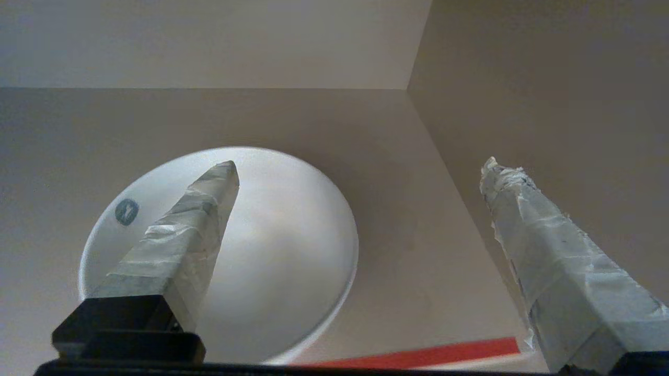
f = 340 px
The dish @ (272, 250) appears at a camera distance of 21.3 cm.
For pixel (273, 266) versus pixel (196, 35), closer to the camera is pixel (273, 266).
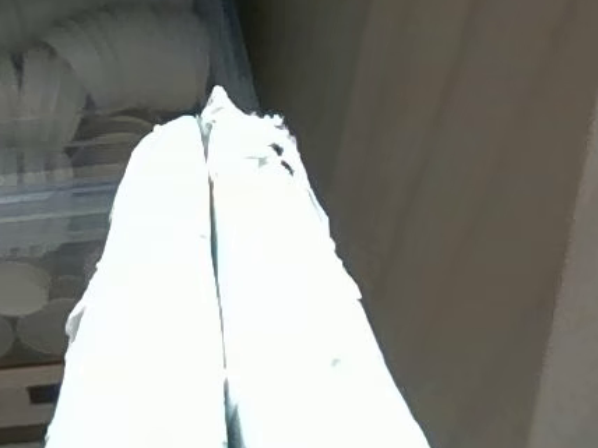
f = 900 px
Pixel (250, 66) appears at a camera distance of 70.9 cm.
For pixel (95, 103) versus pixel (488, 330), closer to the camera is pixel (488, 330).
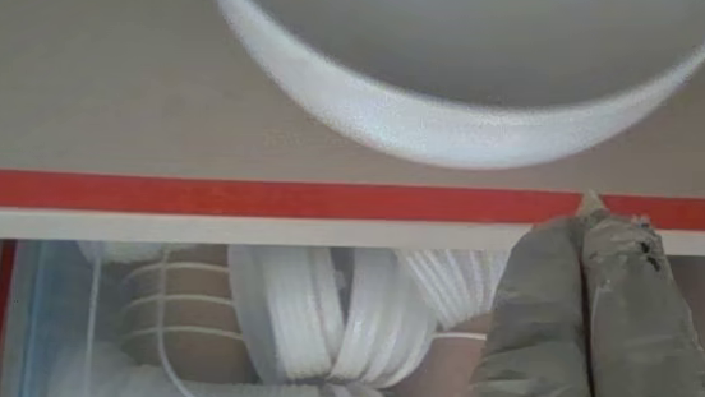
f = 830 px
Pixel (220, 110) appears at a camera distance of 21.6 cm.
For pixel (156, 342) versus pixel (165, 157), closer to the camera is pixel (165, 157).
